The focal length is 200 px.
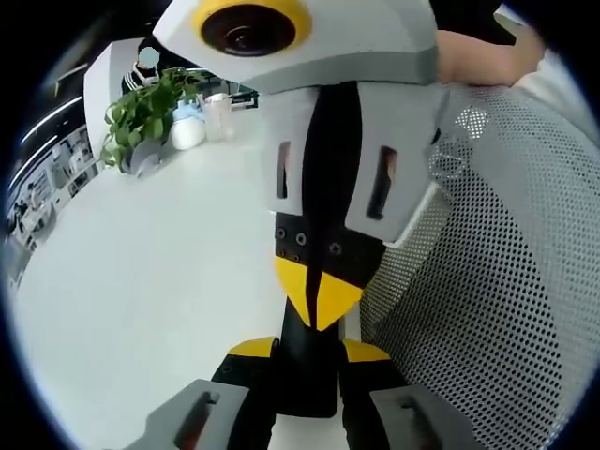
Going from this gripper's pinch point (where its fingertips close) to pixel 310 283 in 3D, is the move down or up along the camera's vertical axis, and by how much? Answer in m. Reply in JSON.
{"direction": "up", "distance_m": 0.024}

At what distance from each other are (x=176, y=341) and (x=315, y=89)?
18.5 cm

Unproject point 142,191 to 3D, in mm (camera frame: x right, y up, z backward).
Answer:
(-328, 90, -282)

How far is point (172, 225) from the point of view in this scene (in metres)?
0.210

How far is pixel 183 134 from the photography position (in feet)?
1.393

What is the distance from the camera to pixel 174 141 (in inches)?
16.95

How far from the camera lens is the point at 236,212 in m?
0.227

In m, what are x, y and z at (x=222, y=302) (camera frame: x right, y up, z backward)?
(-0.069, -0.053, -0.143)

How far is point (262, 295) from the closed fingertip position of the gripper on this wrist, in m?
0.042

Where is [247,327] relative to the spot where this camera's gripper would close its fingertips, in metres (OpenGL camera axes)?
(-0.042, -0.016, -0.005)

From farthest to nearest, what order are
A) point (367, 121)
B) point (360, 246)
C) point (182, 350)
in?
point (182, 350) > point (360, 246) > point (367, 121)

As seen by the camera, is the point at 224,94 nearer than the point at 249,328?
No

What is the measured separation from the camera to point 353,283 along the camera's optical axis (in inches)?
3.71

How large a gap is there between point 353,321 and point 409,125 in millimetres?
130

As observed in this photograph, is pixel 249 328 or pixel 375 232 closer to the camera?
pixel 375 232

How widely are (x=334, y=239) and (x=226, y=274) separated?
0.114 metres

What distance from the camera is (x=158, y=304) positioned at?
0.133 metres

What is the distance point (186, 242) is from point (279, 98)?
18.1 cm

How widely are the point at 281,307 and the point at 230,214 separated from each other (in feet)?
0.449

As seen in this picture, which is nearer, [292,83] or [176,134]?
[292,83]

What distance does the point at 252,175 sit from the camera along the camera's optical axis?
300 mm

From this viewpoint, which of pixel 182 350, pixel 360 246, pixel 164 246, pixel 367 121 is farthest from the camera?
pixel 164 246

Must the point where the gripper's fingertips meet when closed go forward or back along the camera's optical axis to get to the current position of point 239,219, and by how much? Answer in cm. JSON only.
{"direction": "forward", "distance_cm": 9.3}

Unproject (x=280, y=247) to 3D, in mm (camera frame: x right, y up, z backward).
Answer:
(-16, -6, -114)

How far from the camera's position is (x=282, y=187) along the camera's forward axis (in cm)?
10.2

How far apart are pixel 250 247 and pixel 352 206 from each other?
0.130 m

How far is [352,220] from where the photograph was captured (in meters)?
0.084
